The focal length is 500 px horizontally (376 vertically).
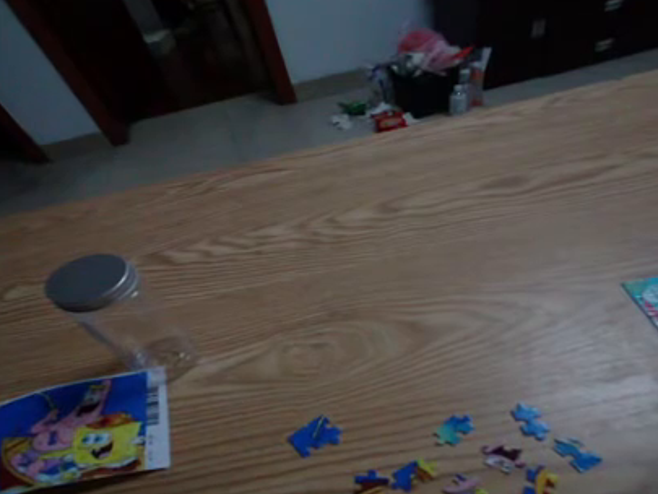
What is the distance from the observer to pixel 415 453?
287mm

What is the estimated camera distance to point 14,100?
2.238 metres

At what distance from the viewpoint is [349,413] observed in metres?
0.318

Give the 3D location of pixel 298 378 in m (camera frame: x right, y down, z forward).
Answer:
(-0.022, 0.125, 0.349)

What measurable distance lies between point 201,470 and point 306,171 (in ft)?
1.417

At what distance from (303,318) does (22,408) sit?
23.0cm

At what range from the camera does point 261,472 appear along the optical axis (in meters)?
0.294

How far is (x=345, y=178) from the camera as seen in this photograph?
569mm

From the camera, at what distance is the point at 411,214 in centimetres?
49.2

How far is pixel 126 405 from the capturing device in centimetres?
34.9

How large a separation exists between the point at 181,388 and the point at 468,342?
0.214 m

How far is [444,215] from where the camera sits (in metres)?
0.478

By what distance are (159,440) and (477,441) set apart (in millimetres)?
207

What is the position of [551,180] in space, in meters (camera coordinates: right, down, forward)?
(0.211, -0.082, 0.492)

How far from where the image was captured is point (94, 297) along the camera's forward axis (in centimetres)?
29.7

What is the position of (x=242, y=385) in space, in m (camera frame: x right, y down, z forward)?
(-0.063, 0.133, 0.353)

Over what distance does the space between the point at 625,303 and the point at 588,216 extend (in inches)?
4.74
